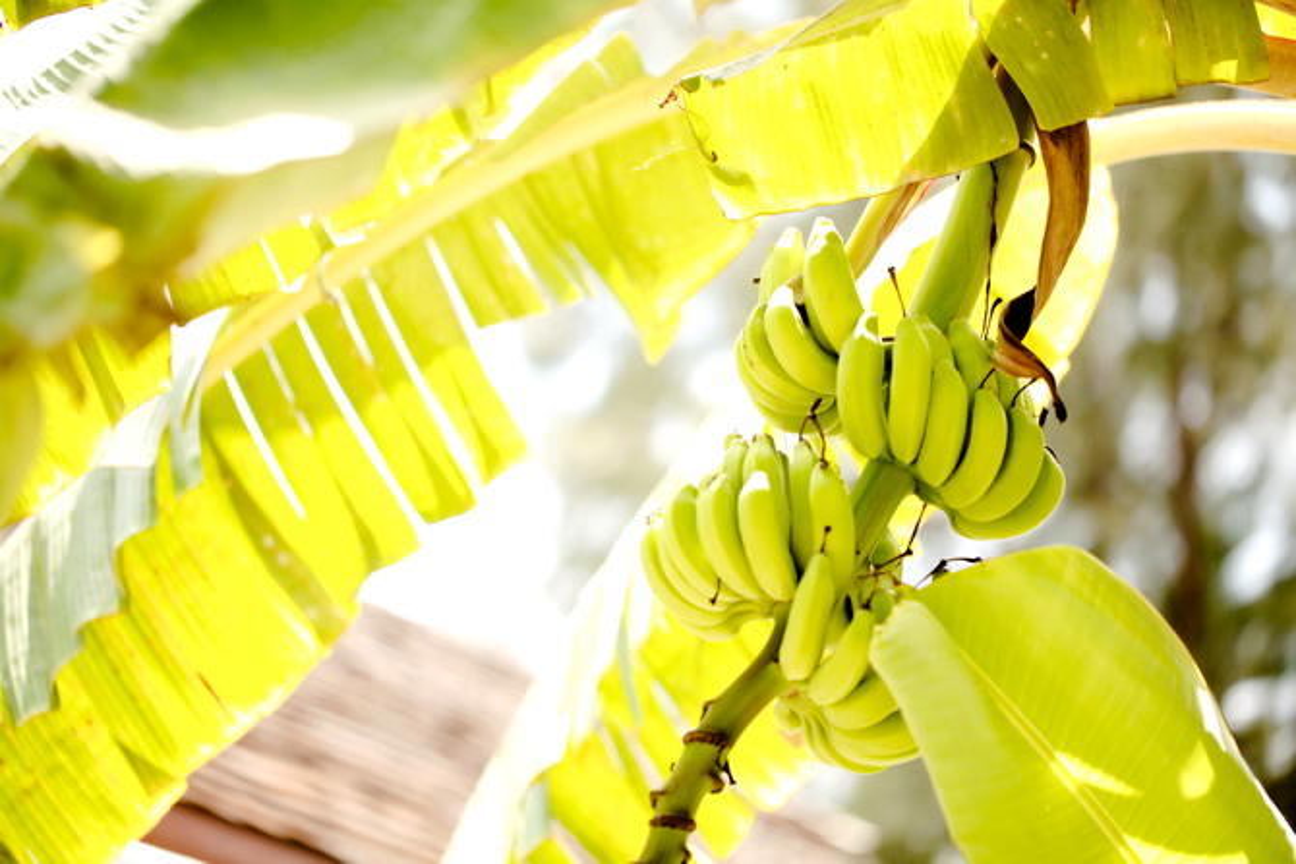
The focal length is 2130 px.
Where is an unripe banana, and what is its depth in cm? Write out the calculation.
Position in the image: (908, 391)
Opposite edges: (904, 462), (912, 317)
Size in pixels = √((912 - 904)² + (462 - 317)²) = 145 px
True size ≈ 11.6 cm
Distance = focal length × true size / size in pixels = 2130 × 11.6 / 145 = 170.4 cm
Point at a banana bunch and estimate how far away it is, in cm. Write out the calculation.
Position in the image: (948, 424)
Opposite edges: (854, 331), (1045, 517)
Size in pixels = √((1045 - 854)² + (517 - 331)²) = 267 px
True size ≈ 21.7 cm
Distance = focal length × true size / size in pixels = 2130 × 21.7 / 267 = 173.1 cm
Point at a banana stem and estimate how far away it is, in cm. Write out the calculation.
Position in the image: (970, 238)
Opposite edges: (933, 321), (1020, 147)
Size in pixels = √((1020 - 933)² + (321 - 147)²) = 195 px
True size ≈ 16.2 cm
Distance = focal length × true size / size in pixels = 2130 × 16.2 / 195 = 177.0 cm
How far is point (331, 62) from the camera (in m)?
1.328
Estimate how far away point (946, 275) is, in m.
1.772
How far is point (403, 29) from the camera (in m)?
1.363
